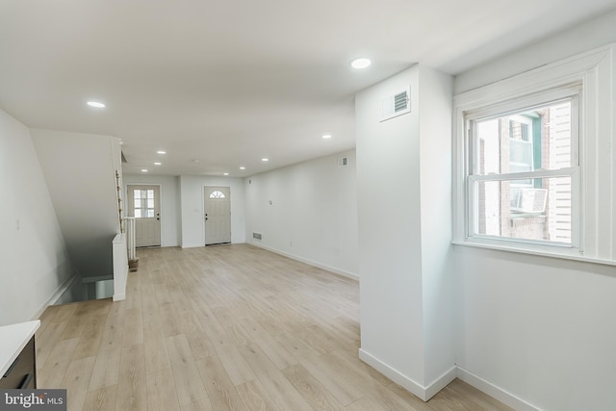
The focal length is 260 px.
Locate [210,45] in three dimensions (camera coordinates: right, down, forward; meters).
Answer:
(-0.60, -0.98, 1.62)

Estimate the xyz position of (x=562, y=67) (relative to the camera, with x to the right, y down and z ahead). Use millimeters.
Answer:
(1514, -819, 1573)

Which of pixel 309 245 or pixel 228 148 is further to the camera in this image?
pixel 309 245

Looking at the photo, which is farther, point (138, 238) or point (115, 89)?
point (138, 238)

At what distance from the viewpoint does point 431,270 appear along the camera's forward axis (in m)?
1.97

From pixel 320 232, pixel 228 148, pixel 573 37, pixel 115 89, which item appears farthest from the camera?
pixel 320 232

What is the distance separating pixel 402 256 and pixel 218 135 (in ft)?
9.70

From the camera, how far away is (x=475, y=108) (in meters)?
2.01

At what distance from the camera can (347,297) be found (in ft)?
13.1

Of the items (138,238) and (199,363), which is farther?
(138,238)

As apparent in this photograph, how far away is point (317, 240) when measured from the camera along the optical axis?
233 inches

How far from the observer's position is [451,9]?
1.35m

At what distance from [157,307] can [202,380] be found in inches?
78.8

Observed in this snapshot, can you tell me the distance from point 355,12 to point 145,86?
1.77 m

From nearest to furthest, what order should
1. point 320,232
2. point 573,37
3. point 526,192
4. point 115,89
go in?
point 573,37 → point 526,192 → point 115,89 → point 320,232

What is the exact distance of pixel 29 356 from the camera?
4.02 ft

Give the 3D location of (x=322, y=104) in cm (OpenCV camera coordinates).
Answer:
(15, -101, 264)

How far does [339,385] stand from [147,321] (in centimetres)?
253

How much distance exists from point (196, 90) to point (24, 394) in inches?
83.6

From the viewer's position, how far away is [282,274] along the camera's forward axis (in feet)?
17.5

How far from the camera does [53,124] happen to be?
3.10m

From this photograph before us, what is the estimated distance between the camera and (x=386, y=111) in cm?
211

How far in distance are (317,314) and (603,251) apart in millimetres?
2743
